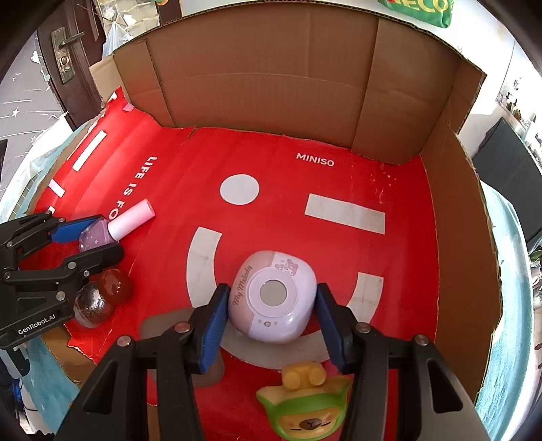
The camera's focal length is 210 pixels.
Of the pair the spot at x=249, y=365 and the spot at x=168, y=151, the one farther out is the spot at x=168, y=151.
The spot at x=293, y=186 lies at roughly 16.4 centimeters from the camera.
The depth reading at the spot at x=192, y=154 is 18.5 centimeters.
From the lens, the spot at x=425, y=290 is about 10.1 centimeters away.
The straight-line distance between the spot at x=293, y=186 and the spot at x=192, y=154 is 10.6 centimeters.
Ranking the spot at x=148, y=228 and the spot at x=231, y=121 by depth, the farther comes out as the spot at x=231, y=121.
